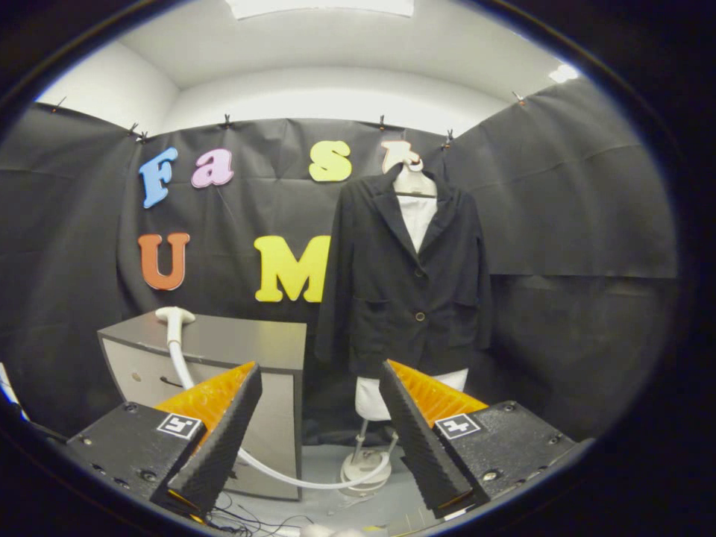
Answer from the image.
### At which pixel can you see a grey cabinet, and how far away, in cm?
244,347, 43.7 cm

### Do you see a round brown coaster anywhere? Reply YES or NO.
NO

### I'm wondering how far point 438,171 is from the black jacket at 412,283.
around 84.3 cm

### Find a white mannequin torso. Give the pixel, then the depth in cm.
419,215, 63.3 cm

